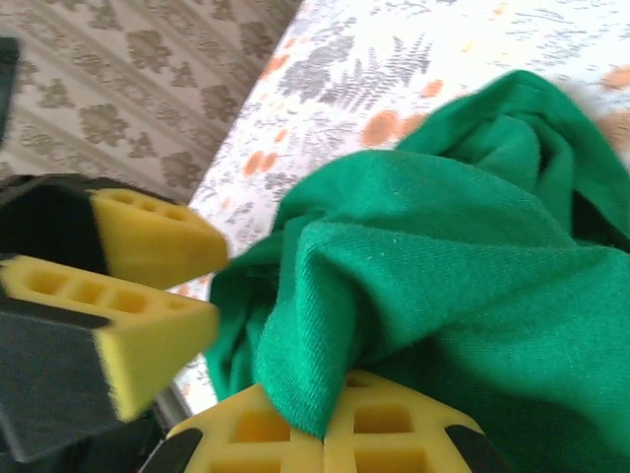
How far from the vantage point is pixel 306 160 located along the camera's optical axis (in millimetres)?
425

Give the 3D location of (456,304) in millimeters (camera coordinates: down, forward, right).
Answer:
(14, 76, 28)

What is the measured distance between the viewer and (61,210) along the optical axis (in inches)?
6.38

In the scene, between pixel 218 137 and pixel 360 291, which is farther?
pixel 218 137

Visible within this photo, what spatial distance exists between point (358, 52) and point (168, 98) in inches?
14.28

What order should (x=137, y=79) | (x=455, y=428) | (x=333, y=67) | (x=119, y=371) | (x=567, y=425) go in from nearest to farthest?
(x=455, y=428) < (x=567, y=425) < (x=119, y=371) < (x=333, y=67) < (x=137, y=79)

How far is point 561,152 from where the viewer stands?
196 mm

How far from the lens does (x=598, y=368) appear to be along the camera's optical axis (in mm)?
78

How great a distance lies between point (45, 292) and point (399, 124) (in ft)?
0.98

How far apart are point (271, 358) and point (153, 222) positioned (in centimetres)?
11.9

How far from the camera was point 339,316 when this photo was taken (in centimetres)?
7.3

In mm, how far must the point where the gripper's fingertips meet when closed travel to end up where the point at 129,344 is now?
55

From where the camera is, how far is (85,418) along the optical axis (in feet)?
0.36

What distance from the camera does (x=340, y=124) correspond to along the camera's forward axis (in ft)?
1.34

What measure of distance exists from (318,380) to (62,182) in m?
0.15

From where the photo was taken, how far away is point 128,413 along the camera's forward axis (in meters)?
0.11

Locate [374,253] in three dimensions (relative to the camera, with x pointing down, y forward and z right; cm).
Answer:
(0.3, 7.5, 1.1)

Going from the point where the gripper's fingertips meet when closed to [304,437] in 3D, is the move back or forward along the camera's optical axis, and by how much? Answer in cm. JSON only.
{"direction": "back", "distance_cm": 3.2}

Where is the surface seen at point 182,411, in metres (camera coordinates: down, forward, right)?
(0.176, 0.384, -0.136)

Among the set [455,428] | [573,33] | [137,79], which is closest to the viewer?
[455,428]

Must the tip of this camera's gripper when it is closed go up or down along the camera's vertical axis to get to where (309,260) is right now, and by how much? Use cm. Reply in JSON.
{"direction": "up", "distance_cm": 3.1}

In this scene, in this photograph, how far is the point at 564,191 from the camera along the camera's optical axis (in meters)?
0.18

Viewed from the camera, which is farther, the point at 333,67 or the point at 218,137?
the point at 218,137

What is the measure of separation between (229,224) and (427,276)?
436 millimetres

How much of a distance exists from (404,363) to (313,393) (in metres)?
0.03

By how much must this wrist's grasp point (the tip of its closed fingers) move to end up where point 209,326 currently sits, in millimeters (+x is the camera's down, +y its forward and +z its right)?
(-5, 35, -38)

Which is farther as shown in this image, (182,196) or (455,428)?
(182,196)
